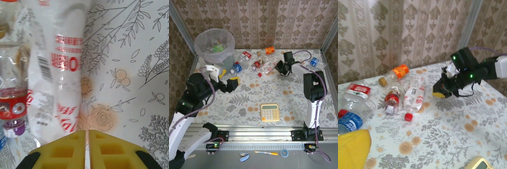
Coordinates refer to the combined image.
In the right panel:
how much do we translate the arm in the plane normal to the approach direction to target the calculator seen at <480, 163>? That's 5.5 inches to the right and 13.4 inches down.
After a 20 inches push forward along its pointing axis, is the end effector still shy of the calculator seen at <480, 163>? no
